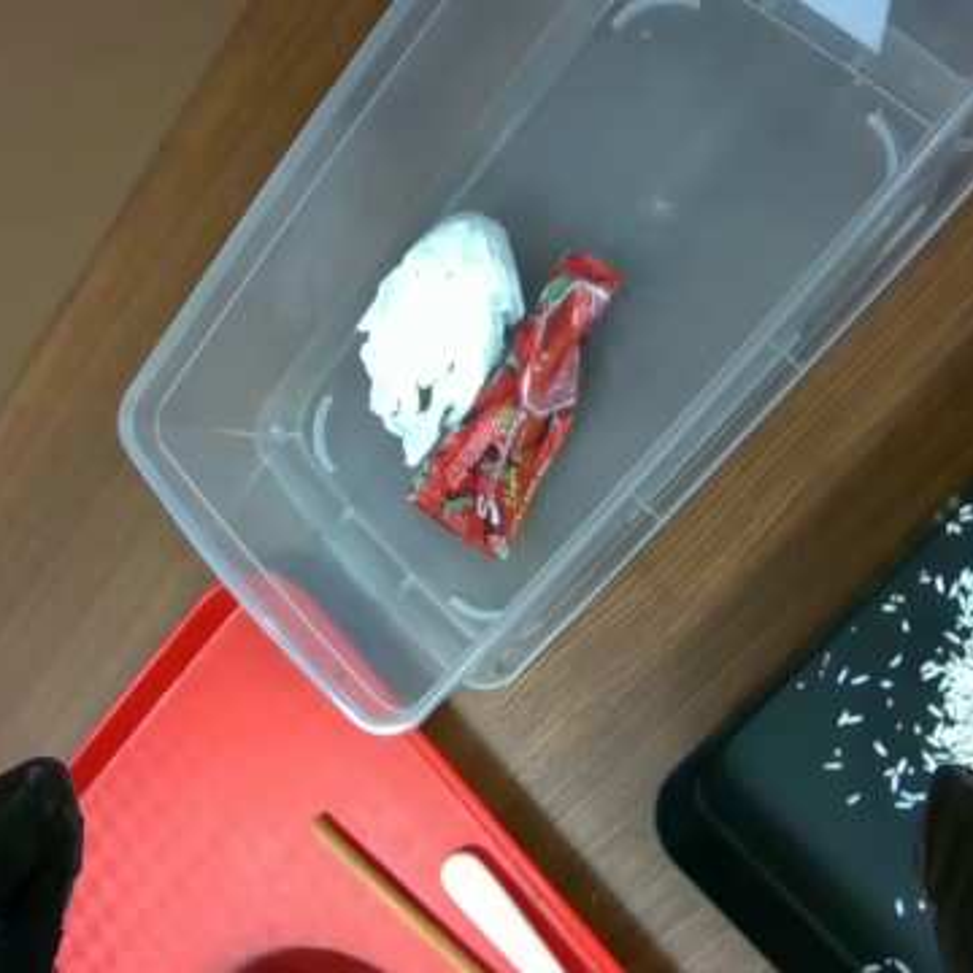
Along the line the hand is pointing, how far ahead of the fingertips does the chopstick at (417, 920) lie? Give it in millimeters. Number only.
217
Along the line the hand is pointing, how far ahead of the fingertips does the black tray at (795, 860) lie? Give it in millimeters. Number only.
188
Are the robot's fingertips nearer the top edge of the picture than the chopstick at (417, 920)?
Yep.
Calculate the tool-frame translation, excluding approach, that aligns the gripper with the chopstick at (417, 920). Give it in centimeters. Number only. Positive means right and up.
-3.9, -28.7
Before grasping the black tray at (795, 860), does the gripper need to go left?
Nope.
